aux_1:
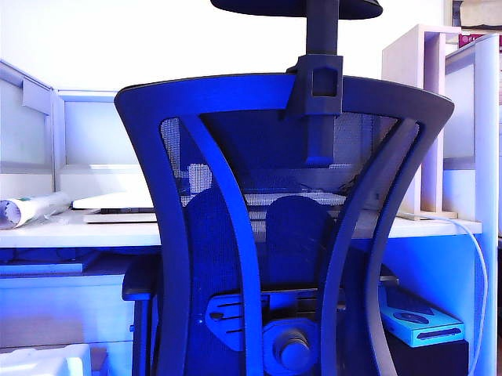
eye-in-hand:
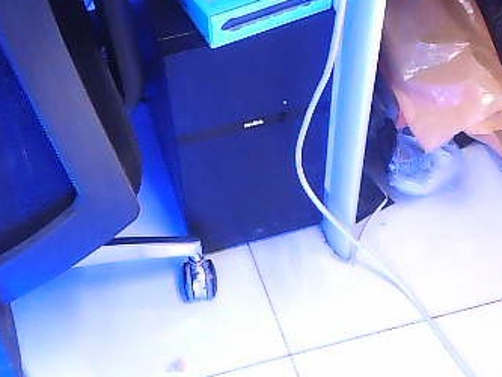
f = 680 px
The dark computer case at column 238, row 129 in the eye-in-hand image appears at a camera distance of 90 centimeters.
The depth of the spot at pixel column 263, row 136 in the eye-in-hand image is 92 centimeters.
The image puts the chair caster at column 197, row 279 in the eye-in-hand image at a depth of 103 centimeters.
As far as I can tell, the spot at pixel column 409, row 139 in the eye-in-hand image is 104 centimeters from the camera.
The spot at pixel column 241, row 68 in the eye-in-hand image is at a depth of 82 centimeters.
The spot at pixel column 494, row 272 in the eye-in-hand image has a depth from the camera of 107 centimeters.
